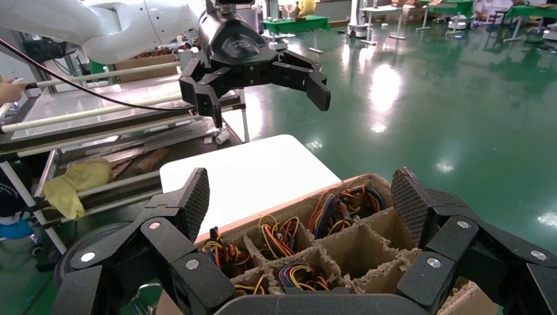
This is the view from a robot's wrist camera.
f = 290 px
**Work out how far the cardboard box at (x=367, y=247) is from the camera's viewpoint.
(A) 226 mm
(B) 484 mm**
B

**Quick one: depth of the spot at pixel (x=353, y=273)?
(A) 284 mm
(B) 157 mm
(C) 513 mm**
C

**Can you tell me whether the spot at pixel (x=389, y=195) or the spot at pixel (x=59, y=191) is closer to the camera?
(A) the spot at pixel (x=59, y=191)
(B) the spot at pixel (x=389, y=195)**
B

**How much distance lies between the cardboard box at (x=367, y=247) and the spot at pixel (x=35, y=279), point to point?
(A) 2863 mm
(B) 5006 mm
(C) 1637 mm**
C

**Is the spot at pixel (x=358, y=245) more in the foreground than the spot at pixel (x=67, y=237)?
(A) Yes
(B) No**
A

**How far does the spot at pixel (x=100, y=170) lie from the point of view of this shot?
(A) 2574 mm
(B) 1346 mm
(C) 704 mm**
B

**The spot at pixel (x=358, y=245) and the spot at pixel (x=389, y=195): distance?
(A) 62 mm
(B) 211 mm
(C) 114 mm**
C

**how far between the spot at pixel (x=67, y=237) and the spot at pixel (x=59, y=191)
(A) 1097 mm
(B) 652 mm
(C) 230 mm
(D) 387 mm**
D

